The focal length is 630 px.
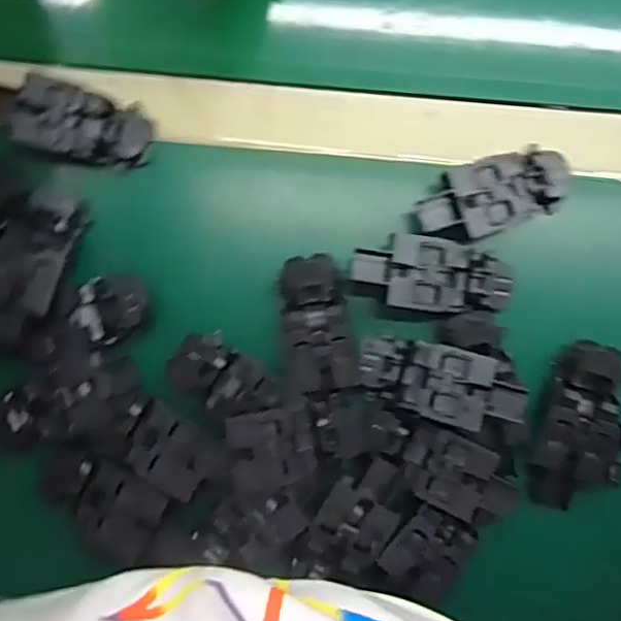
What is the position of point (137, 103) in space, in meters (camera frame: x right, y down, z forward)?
(-0.110, -0.131, 0.395)

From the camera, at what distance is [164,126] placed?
396 millimetres

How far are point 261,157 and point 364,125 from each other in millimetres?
71

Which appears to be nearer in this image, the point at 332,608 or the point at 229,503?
the point at 332,608

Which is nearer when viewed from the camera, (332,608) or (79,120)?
(332,608)

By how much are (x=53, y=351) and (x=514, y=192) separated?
0.973 feet

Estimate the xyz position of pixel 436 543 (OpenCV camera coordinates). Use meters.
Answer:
(0.075, 0.139, 0.386)

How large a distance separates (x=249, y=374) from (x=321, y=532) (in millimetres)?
103

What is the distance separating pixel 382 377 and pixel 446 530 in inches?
3.98

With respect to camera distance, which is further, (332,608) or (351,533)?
(351,533)

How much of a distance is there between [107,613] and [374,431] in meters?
0.18

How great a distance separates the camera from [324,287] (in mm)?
385

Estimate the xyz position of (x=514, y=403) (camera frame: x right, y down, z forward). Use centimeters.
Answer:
(11.8, 5.4, 37.7)

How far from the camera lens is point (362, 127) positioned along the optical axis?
0.41 meters

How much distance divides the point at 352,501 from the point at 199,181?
8.66 inches

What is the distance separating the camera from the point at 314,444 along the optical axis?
0.38 metres

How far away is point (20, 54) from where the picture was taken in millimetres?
497

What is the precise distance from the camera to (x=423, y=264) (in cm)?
38.5

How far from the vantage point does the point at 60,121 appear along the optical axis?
0.38 meters

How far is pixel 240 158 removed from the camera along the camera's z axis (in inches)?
16.06

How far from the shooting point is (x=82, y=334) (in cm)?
37.7
